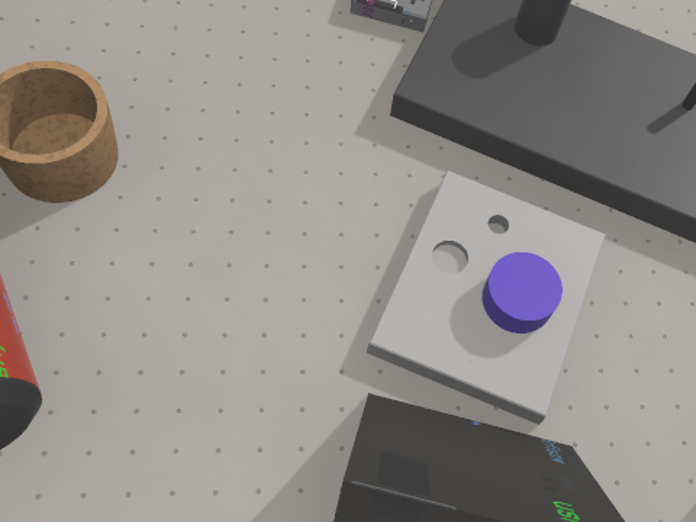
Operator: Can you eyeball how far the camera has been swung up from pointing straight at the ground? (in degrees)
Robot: 26
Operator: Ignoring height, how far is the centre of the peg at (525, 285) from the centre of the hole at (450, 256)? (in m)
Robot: 0.026
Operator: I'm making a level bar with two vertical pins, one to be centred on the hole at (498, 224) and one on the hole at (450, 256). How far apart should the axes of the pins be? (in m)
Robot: 0.022
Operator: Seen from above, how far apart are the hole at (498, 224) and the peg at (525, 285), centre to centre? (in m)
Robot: 0.028
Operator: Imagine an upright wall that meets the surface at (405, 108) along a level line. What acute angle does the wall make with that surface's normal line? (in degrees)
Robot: 89
